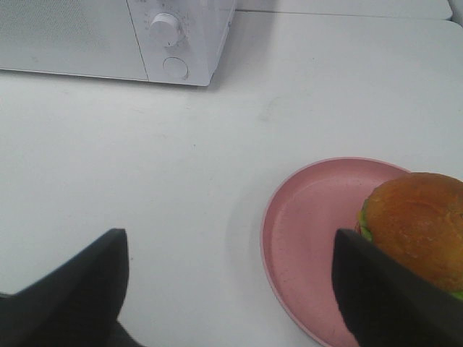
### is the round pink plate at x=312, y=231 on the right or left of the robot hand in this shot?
right

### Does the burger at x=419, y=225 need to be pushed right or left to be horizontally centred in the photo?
left

